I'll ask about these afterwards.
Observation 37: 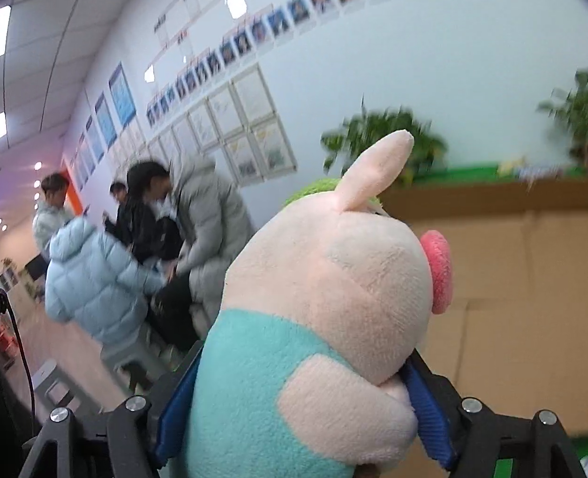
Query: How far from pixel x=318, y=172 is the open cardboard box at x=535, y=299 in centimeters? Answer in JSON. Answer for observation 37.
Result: {"answer_cm": 134}
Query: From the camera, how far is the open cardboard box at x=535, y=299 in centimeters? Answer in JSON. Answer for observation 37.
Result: {"answer_cm": 26}
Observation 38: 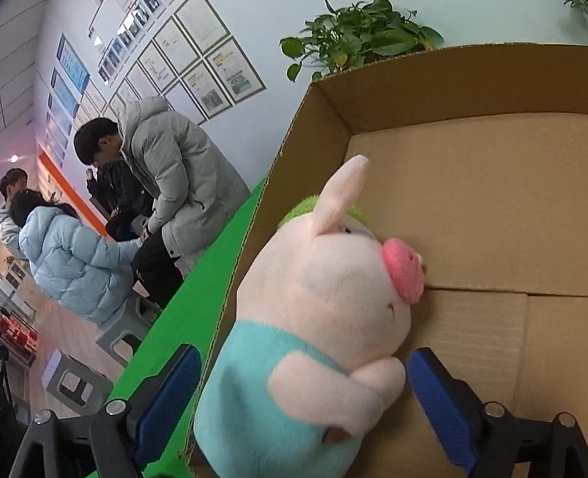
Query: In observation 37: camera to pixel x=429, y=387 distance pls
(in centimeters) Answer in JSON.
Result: {"answer_cm": 8}
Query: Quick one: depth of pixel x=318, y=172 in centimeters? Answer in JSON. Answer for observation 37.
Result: {"answer_cm": 152}
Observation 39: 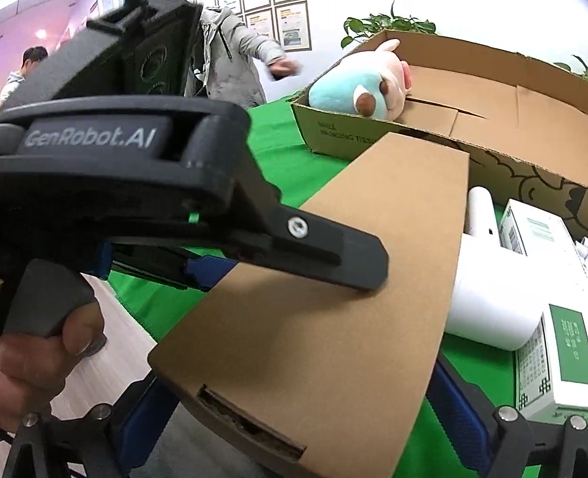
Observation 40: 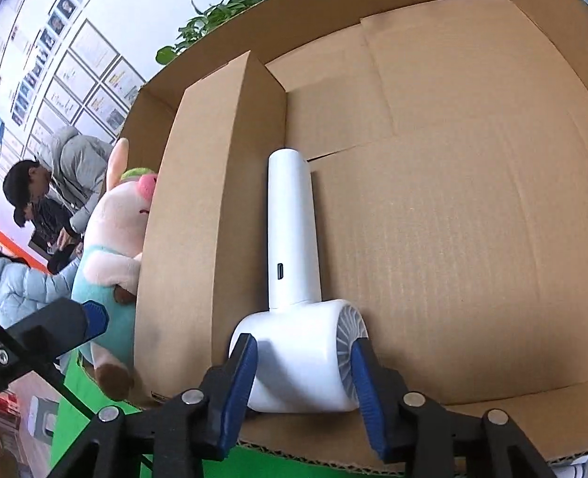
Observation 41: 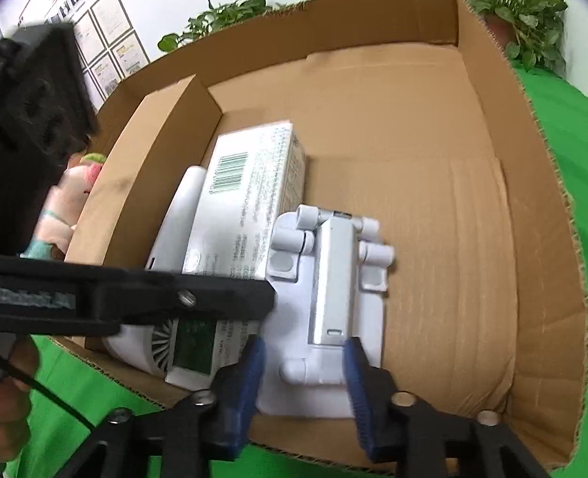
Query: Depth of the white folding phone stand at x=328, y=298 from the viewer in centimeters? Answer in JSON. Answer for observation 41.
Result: {"answer_cm": 13}
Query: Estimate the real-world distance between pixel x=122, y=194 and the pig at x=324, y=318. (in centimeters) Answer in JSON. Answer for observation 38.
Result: {"answer_cm": 268}
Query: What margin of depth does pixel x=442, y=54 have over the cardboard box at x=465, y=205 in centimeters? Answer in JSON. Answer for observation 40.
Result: {"answer_cm": 4}
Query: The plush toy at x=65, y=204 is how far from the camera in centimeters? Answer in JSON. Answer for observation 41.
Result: {"answer_cm": 23}
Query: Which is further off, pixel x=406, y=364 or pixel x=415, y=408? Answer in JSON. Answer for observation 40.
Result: {"answer": "pixel x=406, y=364"}
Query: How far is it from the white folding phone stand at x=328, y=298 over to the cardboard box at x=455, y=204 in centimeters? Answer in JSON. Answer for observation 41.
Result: {"answer_cm": 12}
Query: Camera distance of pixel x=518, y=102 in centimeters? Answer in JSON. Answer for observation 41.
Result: {"answer_cm": 12}
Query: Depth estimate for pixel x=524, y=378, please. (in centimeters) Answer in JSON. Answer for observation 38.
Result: {"answer_cm": 12}
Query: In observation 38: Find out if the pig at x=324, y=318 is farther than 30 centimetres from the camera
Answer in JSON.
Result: {"answer": false}
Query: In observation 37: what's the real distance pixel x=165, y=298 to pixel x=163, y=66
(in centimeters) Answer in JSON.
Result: {"answer_cm": 169}
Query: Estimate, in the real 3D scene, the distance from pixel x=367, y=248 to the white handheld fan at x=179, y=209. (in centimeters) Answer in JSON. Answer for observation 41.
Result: {"answer_cm": 15}
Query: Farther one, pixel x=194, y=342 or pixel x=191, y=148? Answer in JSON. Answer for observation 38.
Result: {"answer": "pixel x=191, y=148"}
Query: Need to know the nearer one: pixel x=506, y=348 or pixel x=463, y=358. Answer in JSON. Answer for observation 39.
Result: {"answer": "pixel x=506, y=348"}
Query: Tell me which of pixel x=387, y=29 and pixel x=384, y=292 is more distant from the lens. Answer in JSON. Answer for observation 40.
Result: {"answer": "pixel x=387, y=29"}
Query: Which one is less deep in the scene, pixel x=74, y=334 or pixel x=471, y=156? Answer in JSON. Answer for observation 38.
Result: {"answer": "pixel x=471, y=156"}
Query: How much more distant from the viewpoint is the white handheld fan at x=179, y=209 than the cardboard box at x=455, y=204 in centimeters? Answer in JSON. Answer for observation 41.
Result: {"answer_cm": 4}
